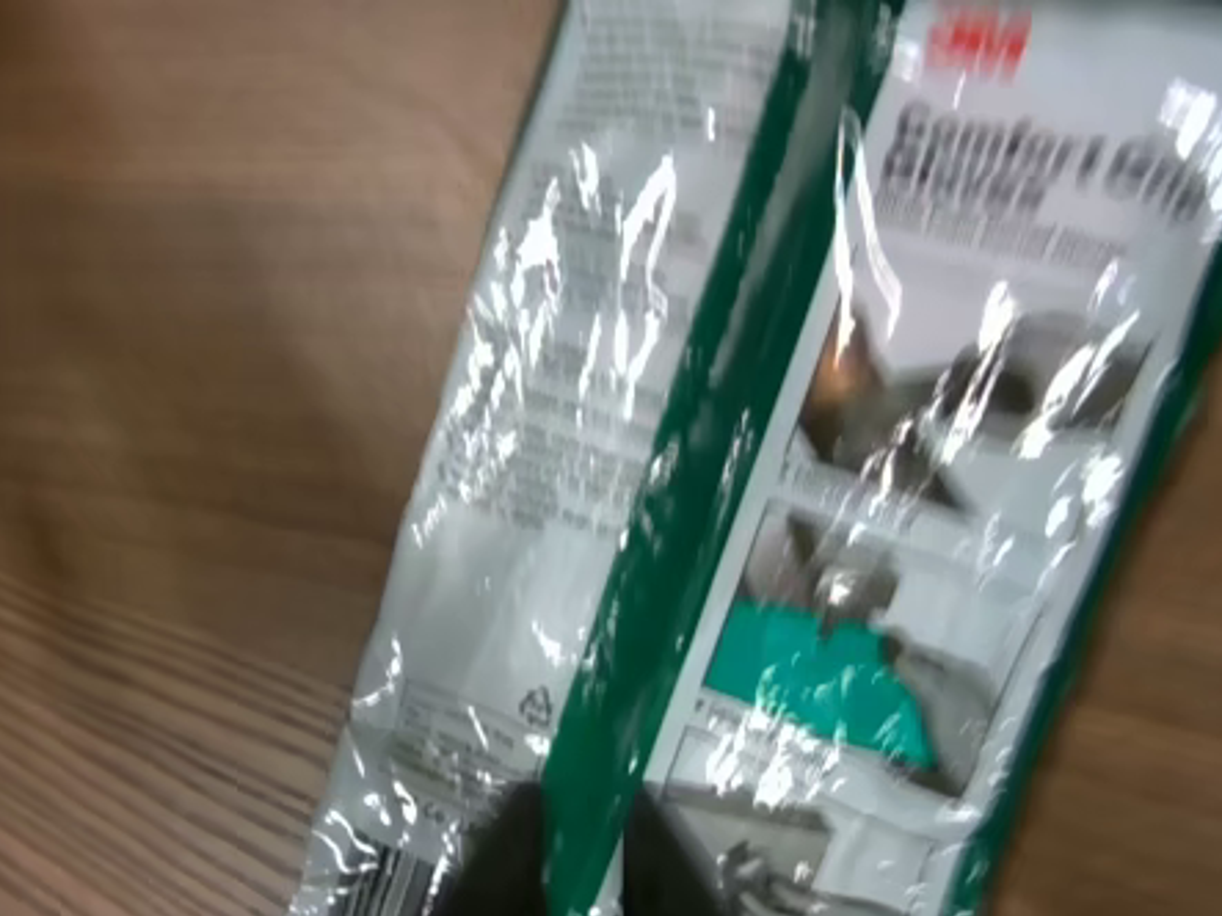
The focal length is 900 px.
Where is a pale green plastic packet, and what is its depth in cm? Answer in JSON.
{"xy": [881, 222], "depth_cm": 17.0}
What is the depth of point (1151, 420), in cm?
15.1
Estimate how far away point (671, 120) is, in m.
0.189
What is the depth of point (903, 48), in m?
0.168
